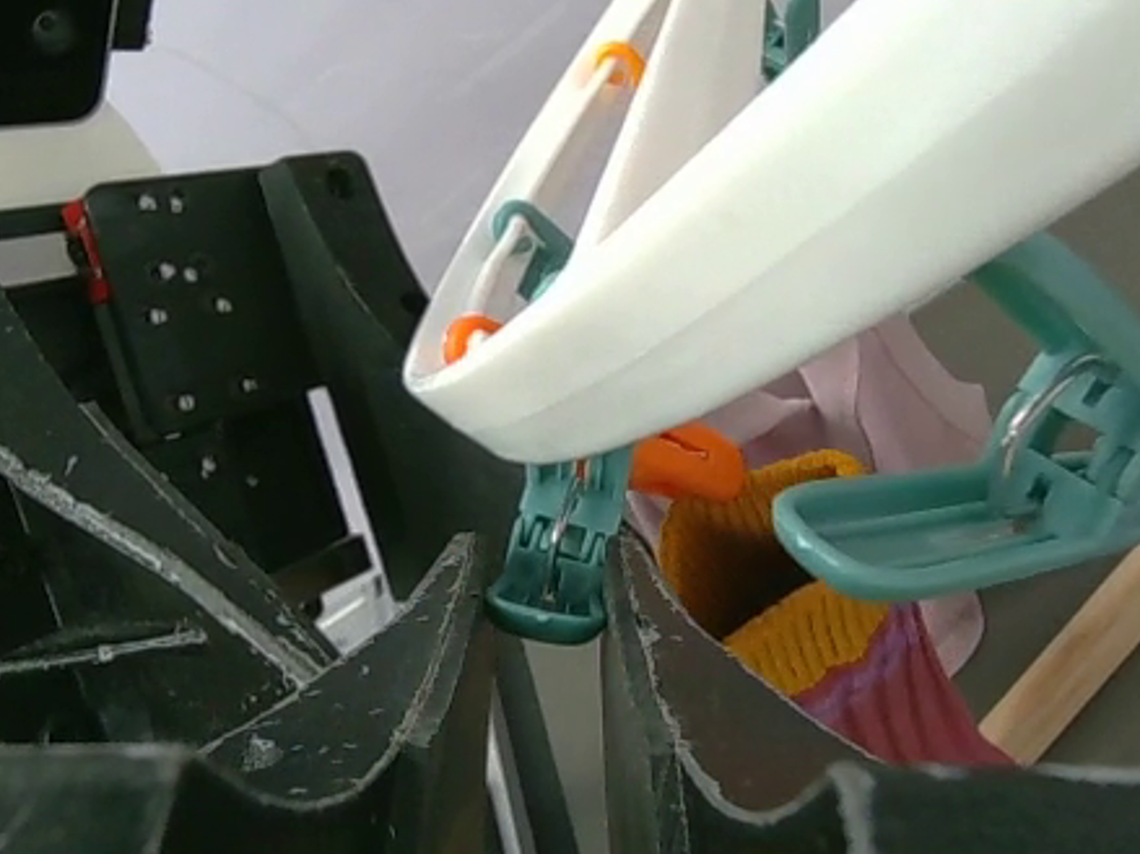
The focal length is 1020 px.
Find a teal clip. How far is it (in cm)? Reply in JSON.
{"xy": [551, 590], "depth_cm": 13.1}
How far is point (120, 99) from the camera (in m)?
0.534
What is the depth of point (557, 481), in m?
0.131
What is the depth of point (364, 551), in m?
0.232
